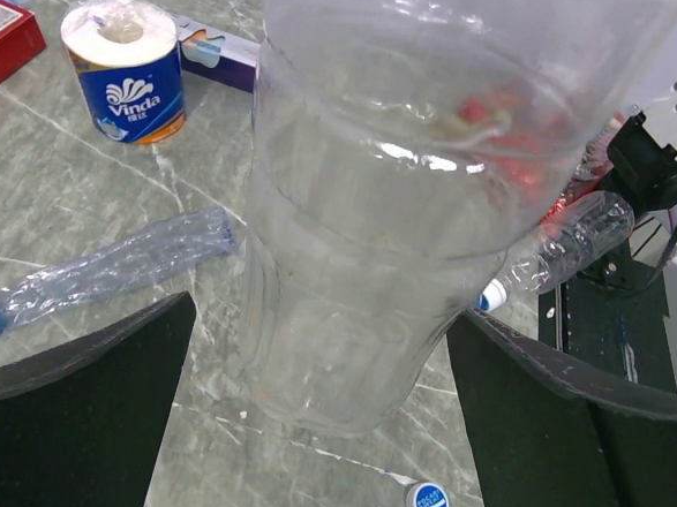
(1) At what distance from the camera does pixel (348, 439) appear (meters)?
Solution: Approximately 0.372m.
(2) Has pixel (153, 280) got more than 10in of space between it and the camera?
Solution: yes
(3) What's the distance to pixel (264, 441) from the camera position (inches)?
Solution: Maybe 14.1in.
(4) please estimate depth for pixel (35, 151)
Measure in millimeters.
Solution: The camera is 461mm from pixel (35, 151).
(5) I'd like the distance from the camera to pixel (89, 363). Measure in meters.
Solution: It's about 0.090m away.
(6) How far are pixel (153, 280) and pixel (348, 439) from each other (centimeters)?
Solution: Close to 22.3cm.
